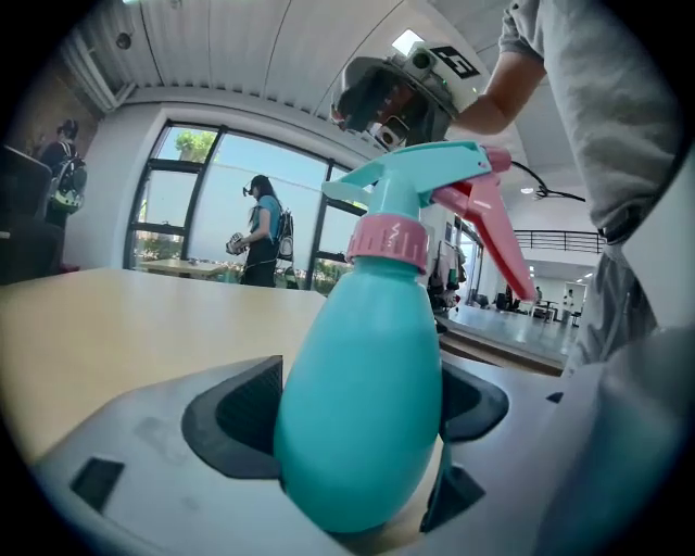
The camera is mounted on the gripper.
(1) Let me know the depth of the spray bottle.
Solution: 6.3 cm.
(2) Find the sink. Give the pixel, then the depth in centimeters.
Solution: I can't spot any sink.
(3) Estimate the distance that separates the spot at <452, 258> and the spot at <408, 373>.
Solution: 379.2 cm.
